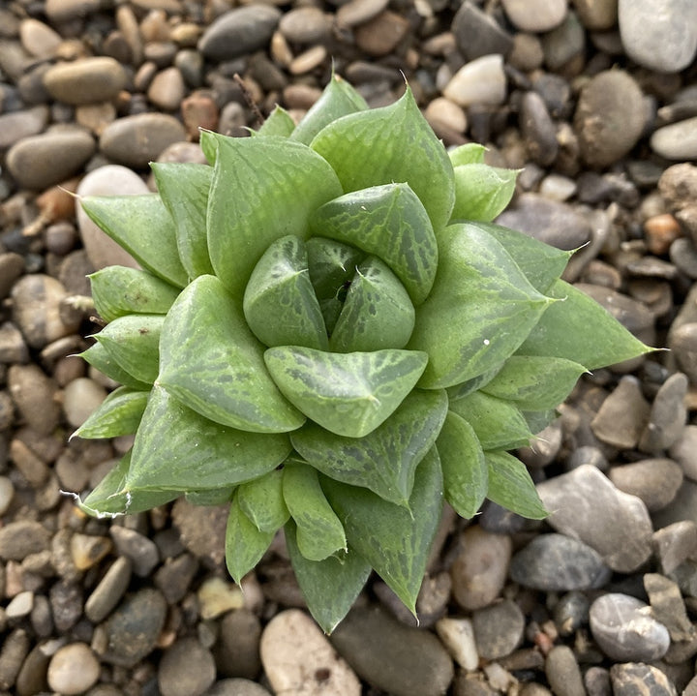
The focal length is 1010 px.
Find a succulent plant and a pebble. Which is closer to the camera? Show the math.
Succulent plant: pixel (332, 345), depth ≈ 13.4 cm
Pebble: pixel (599, 516), depth ≈ 17.9 cm
Depths: 13.4 < 17.9
Answer: succulent plant
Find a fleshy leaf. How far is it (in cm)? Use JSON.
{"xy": [394, 528], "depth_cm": 13.6}
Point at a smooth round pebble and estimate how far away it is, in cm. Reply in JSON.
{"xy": [627, 629], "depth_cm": 17.2}
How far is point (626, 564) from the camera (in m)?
0.178
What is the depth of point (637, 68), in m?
0.205
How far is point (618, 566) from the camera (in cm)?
17.8
